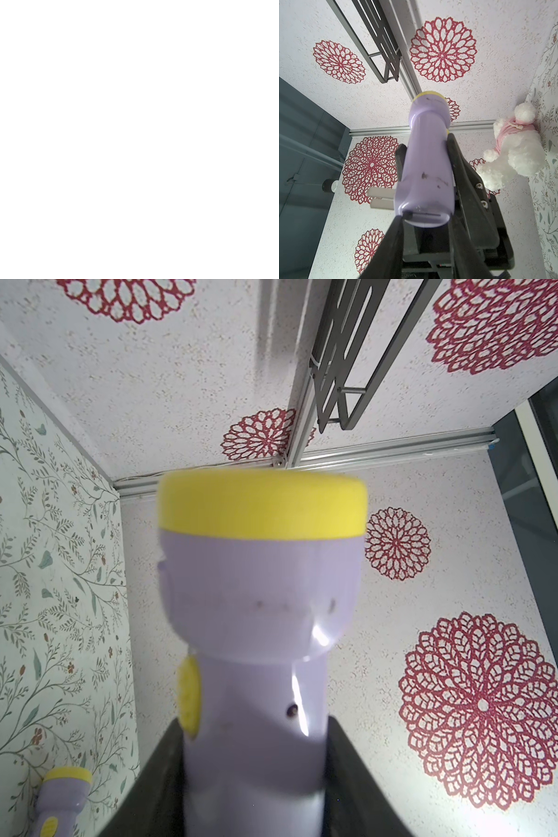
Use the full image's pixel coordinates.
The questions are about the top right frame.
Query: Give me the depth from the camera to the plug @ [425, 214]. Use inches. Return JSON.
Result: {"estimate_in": 3.4}
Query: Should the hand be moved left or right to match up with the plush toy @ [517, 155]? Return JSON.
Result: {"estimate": "right"}
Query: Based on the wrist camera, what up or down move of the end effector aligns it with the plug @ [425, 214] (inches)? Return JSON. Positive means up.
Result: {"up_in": 0.5}
